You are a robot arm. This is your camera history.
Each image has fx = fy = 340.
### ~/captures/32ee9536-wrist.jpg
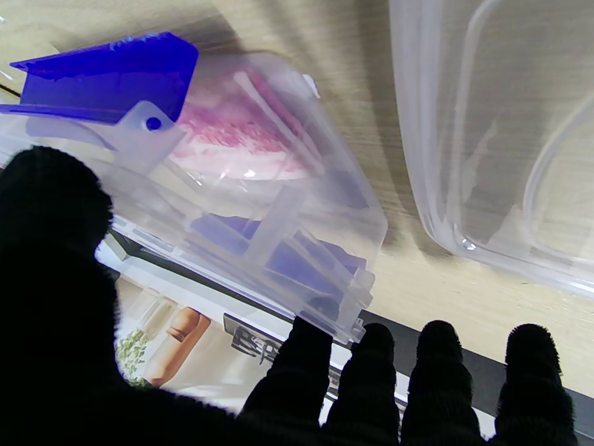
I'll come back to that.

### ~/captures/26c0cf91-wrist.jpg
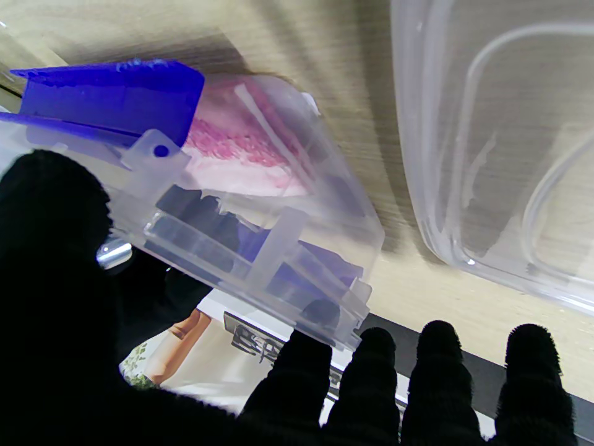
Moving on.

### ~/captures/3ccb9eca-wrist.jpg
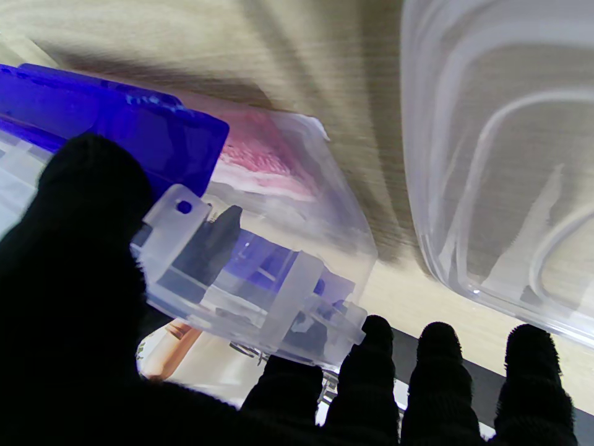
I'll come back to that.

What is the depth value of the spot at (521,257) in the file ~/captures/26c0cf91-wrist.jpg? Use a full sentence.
The camera is separated from the spot at (521,257) in the file ~/captures/26c0cf91-wrist.jpg by 0.131 metres.
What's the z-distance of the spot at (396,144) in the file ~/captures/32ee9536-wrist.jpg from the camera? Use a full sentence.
The distance from the camera to the spot at (396,144) in the file ~/captures/32ee9536-wrist.jpg comes out to 0.123 metres.
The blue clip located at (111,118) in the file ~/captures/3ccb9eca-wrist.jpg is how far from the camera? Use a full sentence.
The distance from the camera to the blue clip located at (111,118) in the file ~/captures/3ccb9eca-wrist.jpg comes out to 0.114 metres.
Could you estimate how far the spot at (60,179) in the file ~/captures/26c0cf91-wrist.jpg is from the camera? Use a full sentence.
Seen from the camera, the spot at (60,179) in the file ~/captures/26c0cf91-wrist.jpg lies at a depth of 0.069 metres.
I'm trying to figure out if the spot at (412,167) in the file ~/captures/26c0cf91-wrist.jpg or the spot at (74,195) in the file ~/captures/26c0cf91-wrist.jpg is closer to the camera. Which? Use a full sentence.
Of the spot at (412,167) in the file ~/captures/26c0cf91-wrist.jpg and the spot at (74,195) in the file ~/captures/26c0cf91-wrist.jpg, nearest the camera position is the spot at (74,195) in the file ~/captures/26c0cf91-wrist.jpg.
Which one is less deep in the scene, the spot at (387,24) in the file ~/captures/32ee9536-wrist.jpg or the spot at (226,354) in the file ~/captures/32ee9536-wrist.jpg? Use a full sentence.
Measured from the camera, the closer of the spot at (387,24) in the file ~/captures/32ee9536-wrist.jpg and the spot at (226,354) in the file ~/captures/32ee9536-wrist.jpg is the spot at (387,24) in the file ~/captures/32ee9536-wrist.jpg.
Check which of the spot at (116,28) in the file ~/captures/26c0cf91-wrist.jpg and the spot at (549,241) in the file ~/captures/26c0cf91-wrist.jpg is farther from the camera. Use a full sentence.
Looking at the spot at (116,28) in the file ~/captures/26c0cf91-wrist.jpg and the spot at (549,241) in the file ~/captures/26c0cf91-wrist.jpg, the one further back is the spot at (116,28) in the file ~/captures/26c0cf91-wrist.jpg.
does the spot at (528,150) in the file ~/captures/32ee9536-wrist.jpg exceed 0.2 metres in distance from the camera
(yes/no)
no
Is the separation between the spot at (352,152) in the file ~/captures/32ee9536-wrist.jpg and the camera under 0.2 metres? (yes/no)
yes
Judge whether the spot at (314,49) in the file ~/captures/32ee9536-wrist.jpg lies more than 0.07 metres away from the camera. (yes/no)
yes
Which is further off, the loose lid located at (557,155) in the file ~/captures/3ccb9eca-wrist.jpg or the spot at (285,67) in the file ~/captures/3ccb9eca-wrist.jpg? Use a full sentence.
Checking the loose lid located at (557,155) in the file ~/captures/3ccb9eca-wrist.jpg against the spot at (285,67) in the file ~/captures/3ccb9eca-wrist.jpg, the farther from the camera turns out to be the spot at (285,67) in the file ~/captures/3ccb9eca-wrist.jpg.
